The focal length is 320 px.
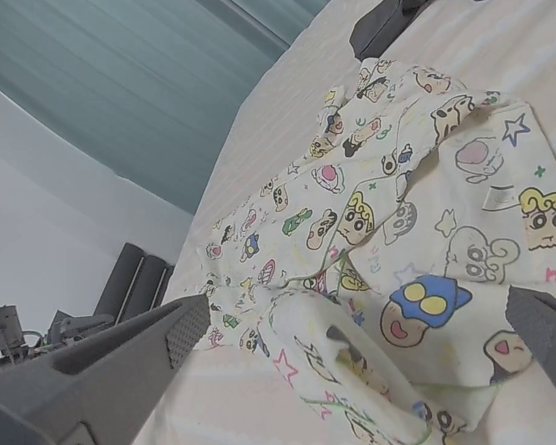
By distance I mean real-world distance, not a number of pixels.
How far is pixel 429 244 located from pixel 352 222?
8.6 cm

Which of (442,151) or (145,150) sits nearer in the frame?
(442,151)

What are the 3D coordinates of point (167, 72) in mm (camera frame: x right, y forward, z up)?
(-694, 1741, 846)

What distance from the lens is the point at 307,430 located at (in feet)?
0.764

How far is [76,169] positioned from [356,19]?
234.0 centimetres

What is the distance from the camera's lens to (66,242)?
6.900 ft

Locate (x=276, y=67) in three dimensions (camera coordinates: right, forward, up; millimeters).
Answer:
(-24, 1263, 658)

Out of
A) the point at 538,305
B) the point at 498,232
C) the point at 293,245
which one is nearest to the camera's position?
the point at 538,305

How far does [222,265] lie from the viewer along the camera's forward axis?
1.831 feet

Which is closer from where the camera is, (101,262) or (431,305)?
(431,305)

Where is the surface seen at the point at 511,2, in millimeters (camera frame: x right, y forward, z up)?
(226, 205, 209)

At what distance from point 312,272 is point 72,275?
2.300 metres

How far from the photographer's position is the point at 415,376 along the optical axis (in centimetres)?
15.8

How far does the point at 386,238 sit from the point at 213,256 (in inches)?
16.54

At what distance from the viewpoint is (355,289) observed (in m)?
0.248

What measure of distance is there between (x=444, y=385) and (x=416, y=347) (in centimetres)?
2.5

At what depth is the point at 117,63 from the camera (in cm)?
172.5

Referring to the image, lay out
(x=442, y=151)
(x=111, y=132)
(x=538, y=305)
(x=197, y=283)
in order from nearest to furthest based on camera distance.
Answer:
(x=538, y=305) < (x=442, y=151) < (x=197, y=283) < (x=111, y=132)

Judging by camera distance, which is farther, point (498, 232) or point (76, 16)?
point (76, 16)

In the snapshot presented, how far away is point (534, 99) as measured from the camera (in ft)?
0.543

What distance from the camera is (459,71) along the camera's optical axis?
24.3 centimetres

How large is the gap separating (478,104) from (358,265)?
0.162 m

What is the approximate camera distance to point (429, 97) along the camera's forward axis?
9.51 inches
